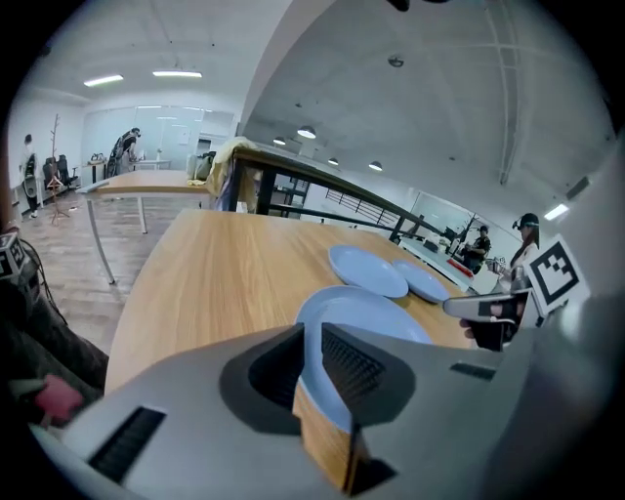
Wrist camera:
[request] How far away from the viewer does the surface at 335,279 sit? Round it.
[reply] around 35 centimetres
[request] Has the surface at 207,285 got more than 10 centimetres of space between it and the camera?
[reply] yes
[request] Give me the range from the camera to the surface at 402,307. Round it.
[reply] around 33 centimetres
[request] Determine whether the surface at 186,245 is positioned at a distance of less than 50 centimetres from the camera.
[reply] yes
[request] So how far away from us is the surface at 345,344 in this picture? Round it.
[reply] around 8 centimetres
